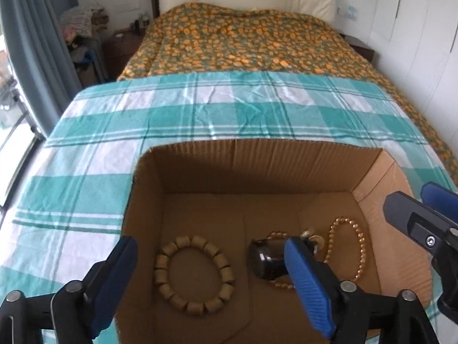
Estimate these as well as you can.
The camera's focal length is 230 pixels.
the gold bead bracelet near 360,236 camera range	243 mm
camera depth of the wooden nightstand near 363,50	1707 mm
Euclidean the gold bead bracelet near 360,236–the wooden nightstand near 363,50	2451 mm
